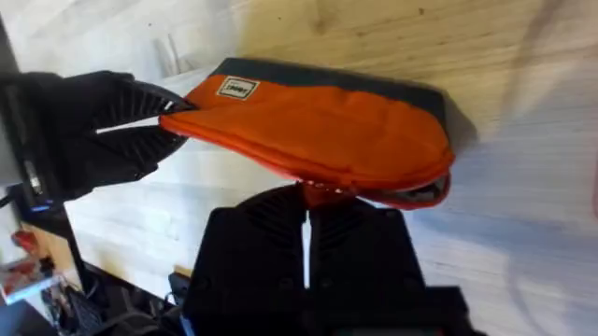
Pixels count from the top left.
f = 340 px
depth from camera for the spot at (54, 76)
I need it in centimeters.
approx. 25.7 centimeters
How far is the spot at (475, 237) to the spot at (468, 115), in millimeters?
approx. 88 millimeters
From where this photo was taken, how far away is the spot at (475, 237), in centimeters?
approx. 24.3 centimeters
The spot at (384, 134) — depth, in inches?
approx. 7.9 inches
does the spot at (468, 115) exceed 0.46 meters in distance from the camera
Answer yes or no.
no
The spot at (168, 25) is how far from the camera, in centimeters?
approx. 38.5 centimeters
